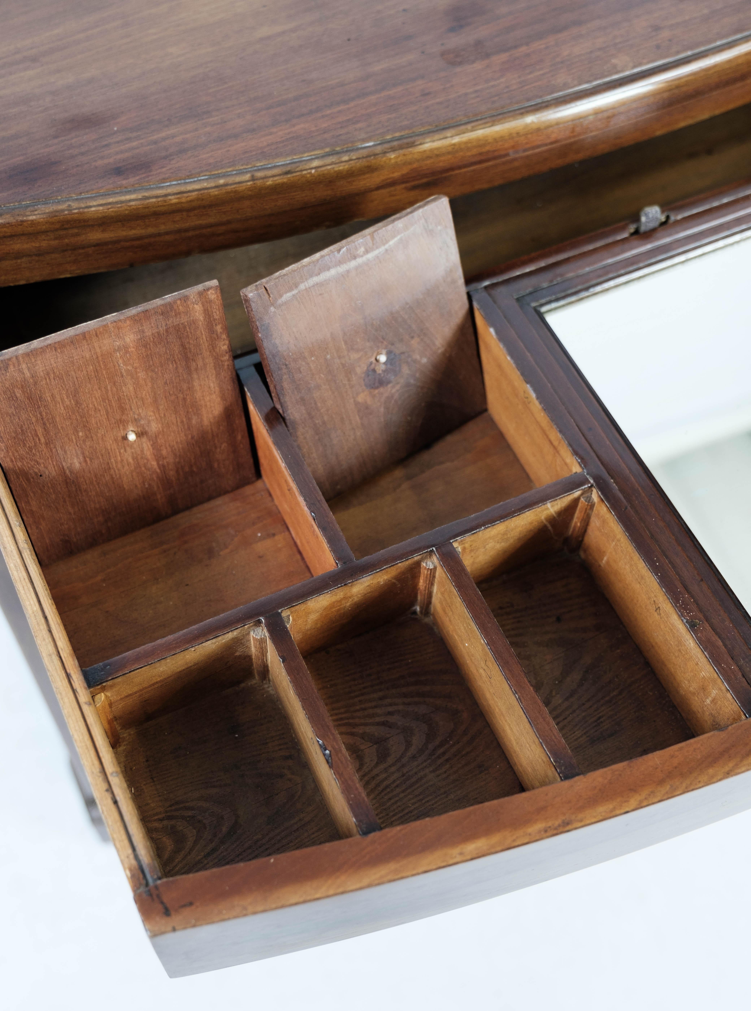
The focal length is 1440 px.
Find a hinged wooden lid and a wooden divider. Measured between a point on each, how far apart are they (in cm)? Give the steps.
Hinged wooden lid: at (370, 346), depth ≈ 70.2 cm
Wooden divider: at (497, 677), depth ≈ 63.5 cm
Gap in the image plane ≈ 16.4 cm
Depth gap = 70.2 − 63.5 = 6.7 cm
Distance = √(gap in the image plane² + depth gap²) = √(16.4² + 6.7²) = 17.7 cm
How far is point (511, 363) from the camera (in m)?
0.707
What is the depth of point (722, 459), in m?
0.746
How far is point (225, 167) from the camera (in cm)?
71.1
